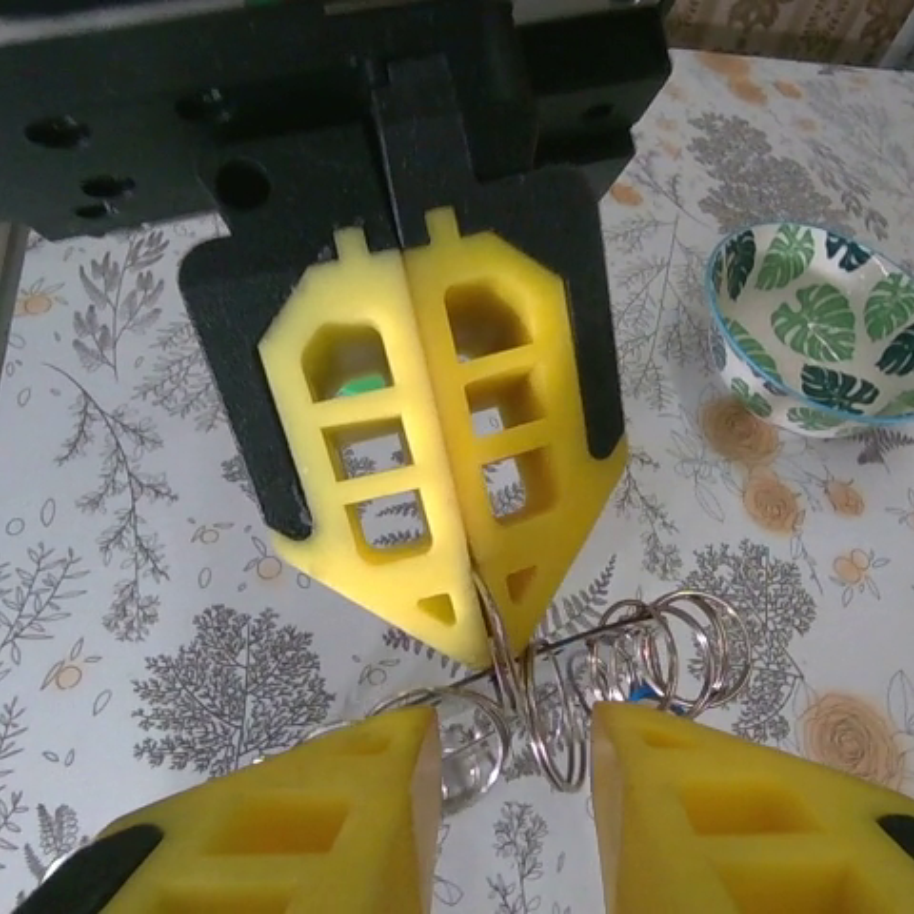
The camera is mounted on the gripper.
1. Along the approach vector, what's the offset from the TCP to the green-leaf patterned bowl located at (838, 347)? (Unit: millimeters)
299 mm.
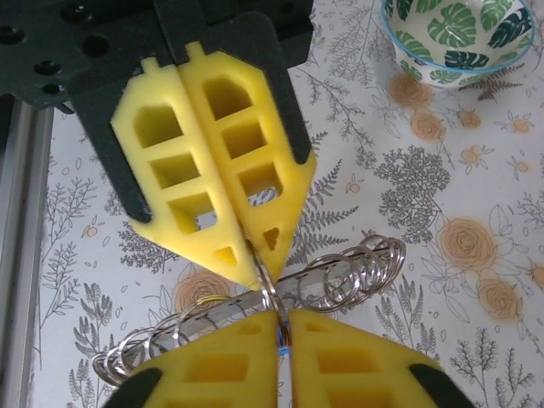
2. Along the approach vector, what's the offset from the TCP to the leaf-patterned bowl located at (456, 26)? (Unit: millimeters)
300 mm.
